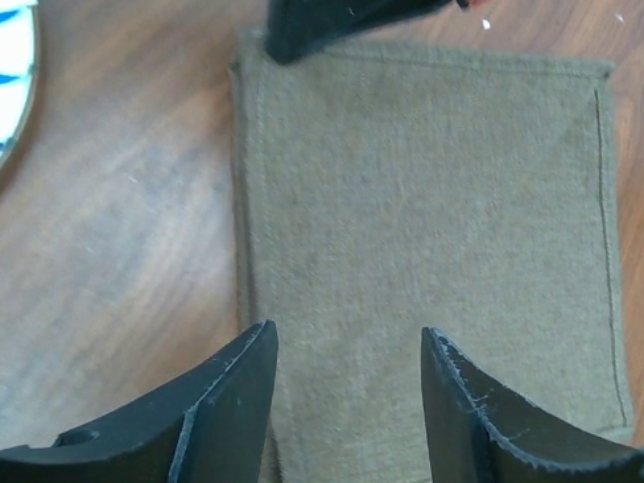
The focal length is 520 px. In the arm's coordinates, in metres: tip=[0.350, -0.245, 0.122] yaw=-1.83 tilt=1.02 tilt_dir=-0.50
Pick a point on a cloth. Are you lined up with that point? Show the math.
Cloth: at (424, 185)
Going straight down, the gripper lands at: (275, 330)
Offset right in the image: about 0.080 m
Offset up in the image: about 0.078 m
Image right, in the arm's axes = (cos(yaw), sin(yaw)) = (cos(-1.83), sin(-1.83)) = (-0.256, -0.967)
Image up, in the arm's axes = (-sin(yaw), cos(yaw)) = (0.967, -0.256)
Move = offset right * image right + offset up * image up = 0.080 * (-0.256, -0.967) + 0.078 * (0.967, -0.256) = (0.055, -0.097) m
New position = tip + move = (0.350, -0.245) + (0.055, -0.097) = (0.405, -0.342) m
Length of the move = sqrt(0.055^2 + (-0.097)^2) = 0.112 m
Lined up (within 0.02 m)? 0.112 >= 0.02, so no
